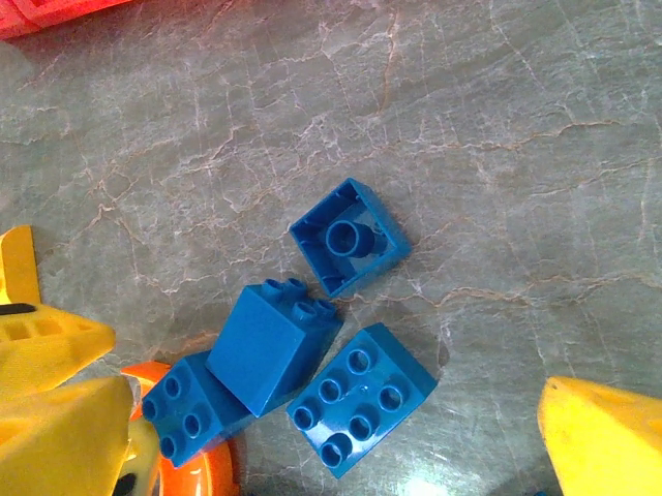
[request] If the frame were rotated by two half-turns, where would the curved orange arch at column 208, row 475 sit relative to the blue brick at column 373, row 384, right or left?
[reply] left
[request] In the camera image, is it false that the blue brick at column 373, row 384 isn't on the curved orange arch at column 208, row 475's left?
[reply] no
